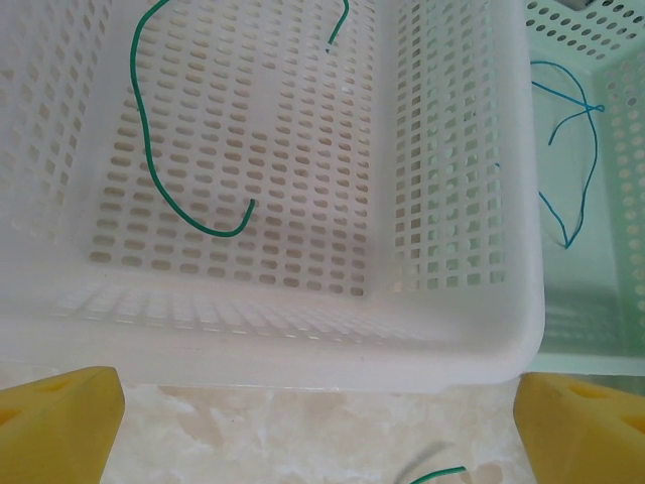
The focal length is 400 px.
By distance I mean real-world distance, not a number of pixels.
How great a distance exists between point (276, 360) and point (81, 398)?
0.227 ft

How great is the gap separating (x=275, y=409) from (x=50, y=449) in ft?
0.595

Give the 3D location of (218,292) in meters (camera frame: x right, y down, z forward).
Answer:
(-0.059, 0.029, 0.240)

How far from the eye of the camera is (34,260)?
0.184m

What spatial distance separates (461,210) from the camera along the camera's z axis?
235 millimetres

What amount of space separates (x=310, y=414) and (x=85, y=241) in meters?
0.166

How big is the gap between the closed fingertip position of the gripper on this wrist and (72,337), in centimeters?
7.9

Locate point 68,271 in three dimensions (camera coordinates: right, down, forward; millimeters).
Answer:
(-133, 14, 212)

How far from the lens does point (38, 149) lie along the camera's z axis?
17.8 centimetres

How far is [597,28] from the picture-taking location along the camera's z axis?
38.6 centimetres

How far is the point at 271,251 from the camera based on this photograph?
253 mm

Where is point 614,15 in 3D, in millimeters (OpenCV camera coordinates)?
(284, -218, 374)

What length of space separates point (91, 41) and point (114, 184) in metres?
0.078

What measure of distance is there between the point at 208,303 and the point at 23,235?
88 mm

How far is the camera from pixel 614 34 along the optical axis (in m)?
0.393

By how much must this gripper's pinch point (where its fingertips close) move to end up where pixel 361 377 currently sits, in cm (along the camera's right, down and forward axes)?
(1.7, 1.6, 5.7)

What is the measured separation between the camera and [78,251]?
0.212m

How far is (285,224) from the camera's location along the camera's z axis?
0.856ft

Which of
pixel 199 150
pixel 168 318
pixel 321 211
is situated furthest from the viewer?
pixel 321 211

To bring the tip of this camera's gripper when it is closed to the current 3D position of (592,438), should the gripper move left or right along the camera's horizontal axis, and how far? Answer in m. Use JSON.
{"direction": "right", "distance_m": 0.049}

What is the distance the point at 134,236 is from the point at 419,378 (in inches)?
6.66

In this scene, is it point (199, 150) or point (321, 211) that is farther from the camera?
point (321, 211)

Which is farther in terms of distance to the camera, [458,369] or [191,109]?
[191,109]

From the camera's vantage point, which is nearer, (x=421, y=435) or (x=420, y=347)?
(x=420, y=347)

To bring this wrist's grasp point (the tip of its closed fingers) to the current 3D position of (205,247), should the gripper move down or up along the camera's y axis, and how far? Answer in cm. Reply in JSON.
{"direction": "up", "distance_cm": 3.3}

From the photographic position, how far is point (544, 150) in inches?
15.17

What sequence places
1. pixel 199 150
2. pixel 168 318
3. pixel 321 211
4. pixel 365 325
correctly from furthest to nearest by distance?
pixel 321 211 > pixel 199 150 > pixel 365 325 > pixel 168 318
